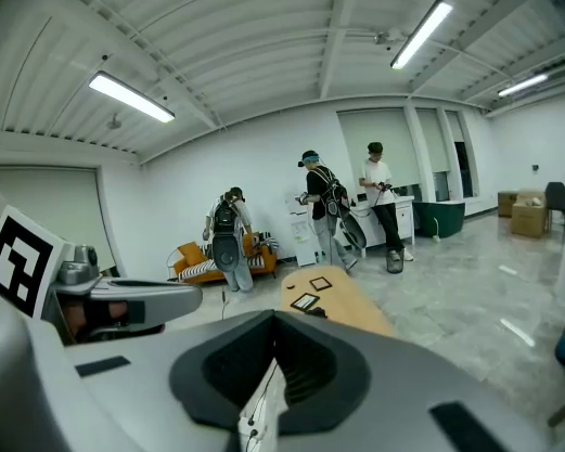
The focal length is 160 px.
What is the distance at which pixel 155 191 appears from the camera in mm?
2746

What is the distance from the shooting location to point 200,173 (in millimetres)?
2670

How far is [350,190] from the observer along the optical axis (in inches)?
101.96

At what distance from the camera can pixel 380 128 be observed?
257.3cm

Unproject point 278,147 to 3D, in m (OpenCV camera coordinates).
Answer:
(-0.070, -1.290, 2.566)

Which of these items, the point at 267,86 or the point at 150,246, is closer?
the point at 267,86

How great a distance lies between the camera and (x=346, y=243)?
2.71 m

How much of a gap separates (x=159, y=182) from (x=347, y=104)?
377.6cm

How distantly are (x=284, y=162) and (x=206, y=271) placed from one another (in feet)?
6.94

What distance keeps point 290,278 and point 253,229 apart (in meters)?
1.62

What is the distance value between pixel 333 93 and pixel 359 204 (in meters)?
1.88

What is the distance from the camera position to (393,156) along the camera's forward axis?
2.63 metres

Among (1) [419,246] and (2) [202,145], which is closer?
(1) [419,246]

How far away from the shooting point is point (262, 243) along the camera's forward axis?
7.557 feet

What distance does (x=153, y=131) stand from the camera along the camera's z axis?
2115 mm

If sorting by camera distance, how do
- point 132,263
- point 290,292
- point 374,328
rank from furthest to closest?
point 132,263
point 290,292
point 374,328

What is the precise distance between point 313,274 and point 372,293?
0.73 metres

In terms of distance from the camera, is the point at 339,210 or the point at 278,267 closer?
the point at 339,210

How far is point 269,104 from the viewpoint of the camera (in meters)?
2.33

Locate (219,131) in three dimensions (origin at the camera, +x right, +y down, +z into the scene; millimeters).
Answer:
(-1095, -1669, 2563)

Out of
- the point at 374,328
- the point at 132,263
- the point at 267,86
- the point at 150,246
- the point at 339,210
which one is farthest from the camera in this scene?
the point at 150,246

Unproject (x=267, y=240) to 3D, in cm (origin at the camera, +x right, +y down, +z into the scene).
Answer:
(-23.9, 22.1, 254.0)

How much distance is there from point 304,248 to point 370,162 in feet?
5.19
